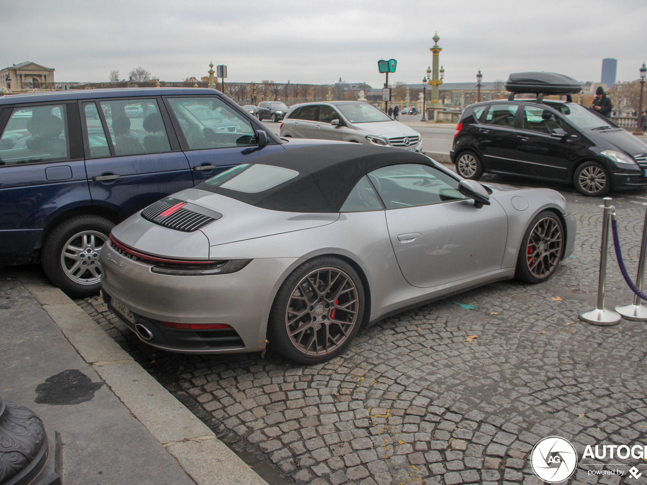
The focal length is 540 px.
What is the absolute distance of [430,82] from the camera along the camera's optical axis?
56.2 metres

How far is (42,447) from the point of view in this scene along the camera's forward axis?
6.52 feet

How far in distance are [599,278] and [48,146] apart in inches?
191

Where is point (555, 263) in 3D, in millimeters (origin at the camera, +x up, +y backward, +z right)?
(-203, -5172, 2250)

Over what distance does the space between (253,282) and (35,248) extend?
101 inches

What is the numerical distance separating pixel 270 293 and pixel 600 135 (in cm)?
865

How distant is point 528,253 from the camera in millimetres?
4917

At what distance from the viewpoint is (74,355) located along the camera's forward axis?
3544 millimetres

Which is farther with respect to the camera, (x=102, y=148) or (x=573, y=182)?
(x=573, y=182)

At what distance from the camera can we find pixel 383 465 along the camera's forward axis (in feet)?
8.45

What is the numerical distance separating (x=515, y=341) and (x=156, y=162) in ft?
11.8

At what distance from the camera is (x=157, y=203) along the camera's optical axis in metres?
4.12

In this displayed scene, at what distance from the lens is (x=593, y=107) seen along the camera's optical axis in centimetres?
1439

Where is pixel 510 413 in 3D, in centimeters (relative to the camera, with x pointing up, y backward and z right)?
(-95, -298, 104)

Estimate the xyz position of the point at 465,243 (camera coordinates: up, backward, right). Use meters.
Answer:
(0.00, -4.31, 1.15)

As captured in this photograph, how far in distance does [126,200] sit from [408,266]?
2.74 meters

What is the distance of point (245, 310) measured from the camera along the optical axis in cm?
320

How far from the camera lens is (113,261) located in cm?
360

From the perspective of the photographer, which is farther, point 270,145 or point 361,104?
point 361,104

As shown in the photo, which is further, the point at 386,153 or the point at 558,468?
the point at 386,153

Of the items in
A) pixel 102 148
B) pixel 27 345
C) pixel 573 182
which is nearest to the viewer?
pixel 27 345

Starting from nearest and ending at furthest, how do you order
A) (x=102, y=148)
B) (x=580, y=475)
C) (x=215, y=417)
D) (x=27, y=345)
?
1. (x=580, y=475)
2. (x=215, y=417)
3. (x=27, y=345)
4. (x=102, y=148)

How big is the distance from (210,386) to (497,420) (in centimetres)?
175
